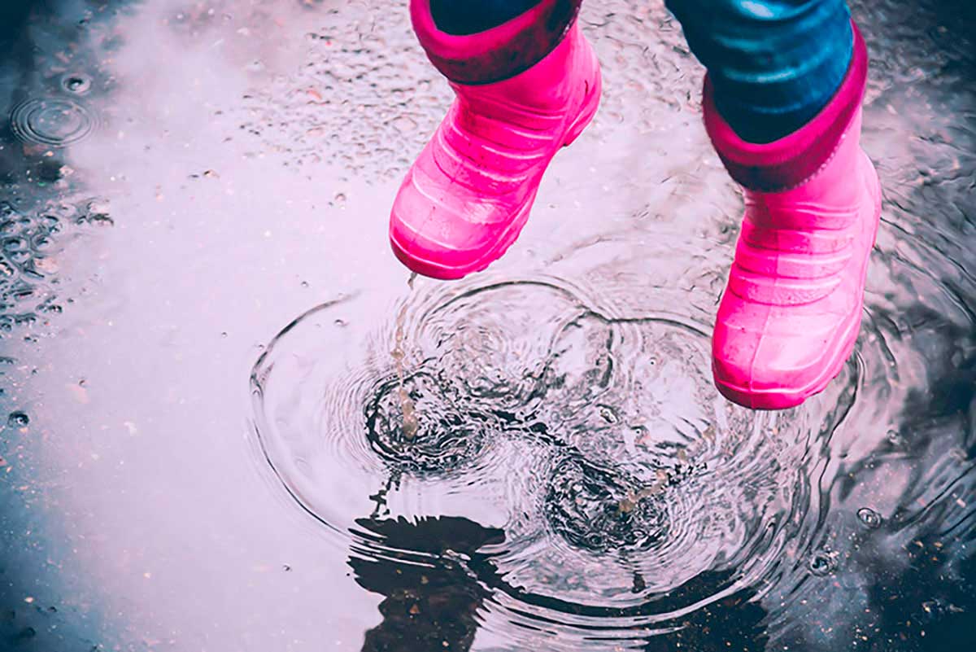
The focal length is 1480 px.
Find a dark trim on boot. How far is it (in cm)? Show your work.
Pixel: (794, 146)
Endpoints: (729, 170), (865, 84)
Apparent size = √((865 - 729)² + (170 - 84)²) = 161 px
True size ≈ 8.3 cm
Depth = focal length · true size / apparent size = 1480 · 8.3 / 161 = 76.3 cm
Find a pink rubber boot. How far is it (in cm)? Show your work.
Pixel: (797, 253)
Endpoints: (768, 408), (856, 30)
Apparent size = √((856 - 768)² + (408 - 30)²) = 388 px
True size ≈ 21.9 cm
Depth = focal length · true size / apparent size = 1480 · 21.9 / 388 = 83.5 cm
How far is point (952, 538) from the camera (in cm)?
88.3
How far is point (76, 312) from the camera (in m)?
0.967
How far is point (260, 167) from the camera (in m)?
1.059
